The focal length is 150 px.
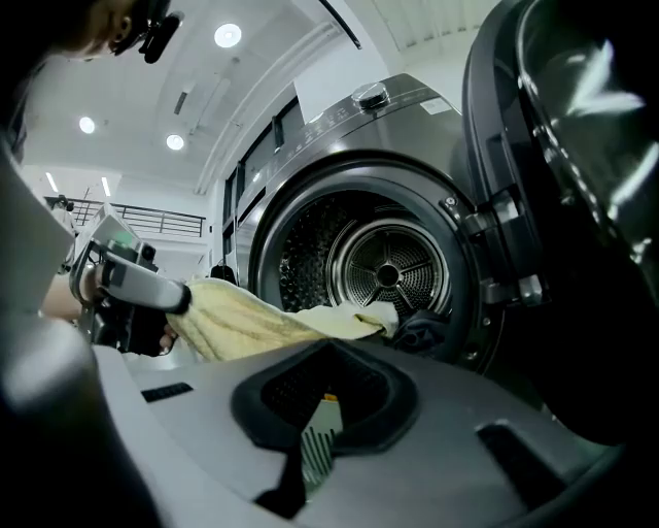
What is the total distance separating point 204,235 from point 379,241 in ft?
17.93

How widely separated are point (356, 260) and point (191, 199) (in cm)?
607.0

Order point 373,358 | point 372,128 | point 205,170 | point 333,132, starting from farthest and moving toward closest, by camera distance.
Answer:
point 205,170 → point 333,132 → point 372,128 → point 373,358

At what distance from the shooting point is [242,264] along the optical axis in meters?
0.39

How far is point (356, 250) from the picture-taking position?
28.84 inches

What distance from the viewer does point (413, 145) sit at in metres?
0.16

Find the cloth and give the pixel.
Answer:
(268,320)

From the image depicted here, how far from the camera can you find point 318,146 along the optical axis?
246mm

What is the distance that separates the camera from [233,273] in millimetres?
2961

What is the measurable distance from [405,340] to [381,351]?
9.16 inches

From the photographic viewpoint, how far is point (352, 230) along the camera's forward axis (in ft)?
2.34

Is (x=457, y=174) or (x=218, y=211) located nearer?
(x=457, y=174)

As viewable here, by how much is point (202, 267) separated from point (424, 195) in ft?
18.50

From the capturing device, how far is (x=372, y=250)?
27.24 inches

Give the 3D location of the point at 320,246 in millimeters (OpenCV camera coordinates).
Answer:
(-40, -67, 718)

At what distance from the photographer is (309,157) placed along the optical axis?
0.26 metres

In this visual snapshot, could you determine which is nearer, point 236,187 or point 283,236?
point 283,236

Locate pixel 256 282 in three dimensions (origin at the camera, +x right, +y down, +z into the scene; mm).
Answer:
(-184, 53, 371)
